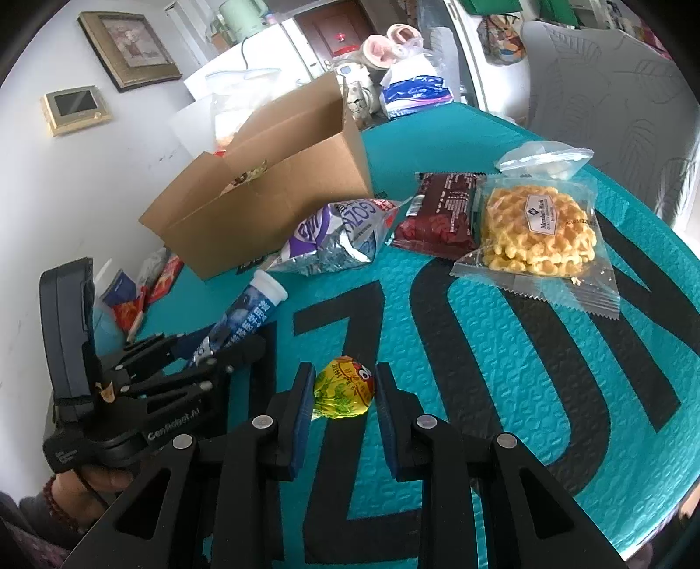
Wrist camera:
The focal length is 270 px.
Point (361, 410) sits 0.106m from the camera.
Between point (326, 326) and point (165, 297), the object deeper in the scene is point (165, 297).
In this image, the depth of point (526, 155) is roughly 0.158m.
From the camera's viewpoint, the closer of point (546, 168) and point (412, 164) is point (546, 168).
